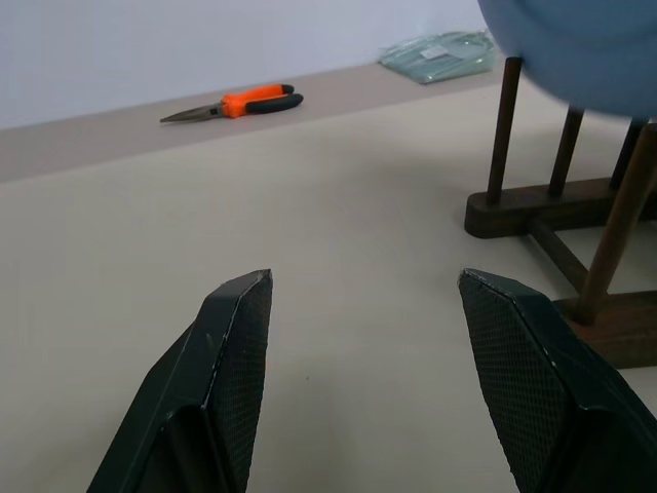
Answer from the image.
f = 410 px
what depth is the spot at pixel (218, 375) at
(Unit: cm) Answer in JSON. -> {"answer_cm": 6.3}
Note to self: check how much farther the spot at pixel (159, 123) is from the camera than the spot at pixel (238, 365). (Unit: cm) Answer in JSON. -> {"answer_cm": 41.6}
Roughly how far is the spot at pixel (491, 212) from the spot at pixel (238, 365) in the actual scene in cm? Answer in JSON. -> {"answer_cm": 20.0}
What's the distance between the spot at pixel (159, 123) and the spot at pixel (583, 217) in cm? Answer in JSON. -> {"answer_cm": 45.2}
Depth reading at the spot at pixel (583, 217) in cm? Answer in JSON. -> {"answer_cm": 23.8}
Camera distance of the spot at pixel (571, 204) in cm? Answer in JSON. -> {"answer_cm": 23.4}
